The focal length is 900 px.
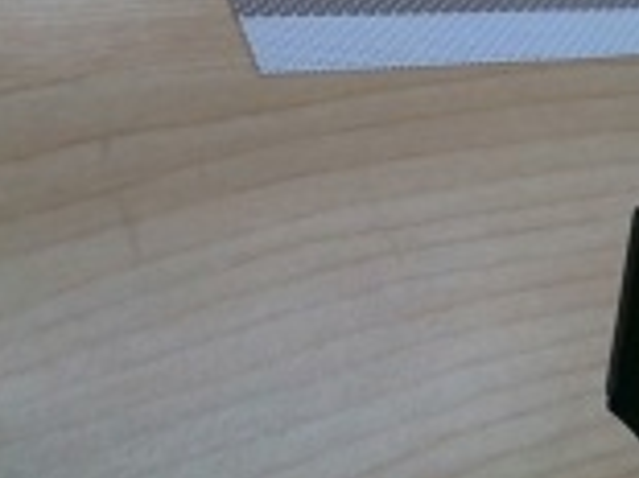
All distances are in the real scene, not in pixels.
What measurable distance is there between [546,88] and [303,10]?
55 mm

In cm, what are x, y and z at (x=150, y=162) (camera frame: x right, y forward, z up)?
(-2.9, 14.9, 1.3)

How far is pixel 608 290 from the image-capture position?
17.1 cm

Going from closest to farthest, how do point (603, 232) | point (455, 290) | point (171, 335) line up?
point (171, 335) < point (455, 290) < point (603, 232)

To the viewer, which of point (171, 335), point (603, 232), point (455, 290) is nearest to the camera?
point (171, 335)

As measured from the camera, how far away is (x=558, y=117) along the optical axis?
193 mm

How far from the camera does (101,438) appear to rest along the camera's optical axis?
12.1 centimetres

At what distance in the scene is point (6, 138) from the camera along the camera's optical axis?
141mm

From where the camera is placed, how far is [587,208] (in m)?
0.18

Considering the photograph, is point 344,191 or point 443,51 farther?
point 443,51

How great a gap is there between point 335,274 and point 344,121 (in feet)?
0.11

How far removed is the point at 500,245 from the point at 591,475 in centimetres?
4.2

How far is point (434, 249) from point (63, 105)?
69 millimetres

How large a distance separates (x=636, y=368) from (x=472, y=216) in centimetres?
7.1

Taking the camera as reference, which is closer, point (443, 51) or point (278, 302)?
point (278, 302)

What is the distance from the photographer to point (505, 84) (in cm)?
19.3

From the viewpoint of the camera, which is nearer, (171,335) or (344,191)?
(171,335)

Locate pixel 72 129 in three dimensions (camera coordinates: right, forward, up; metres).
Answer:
(-0.042, 0.146, 0.018)

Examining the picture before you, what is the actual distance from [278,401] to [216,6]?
0.08 meters

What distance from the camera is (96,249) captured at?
0.14m

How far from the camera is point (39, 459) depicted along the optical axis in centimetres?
11.7

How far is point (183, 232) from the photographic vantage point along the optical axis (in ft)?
0.47

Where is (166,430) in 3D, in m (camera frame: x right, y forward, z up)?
(-0.022, 0.126, -0.027)
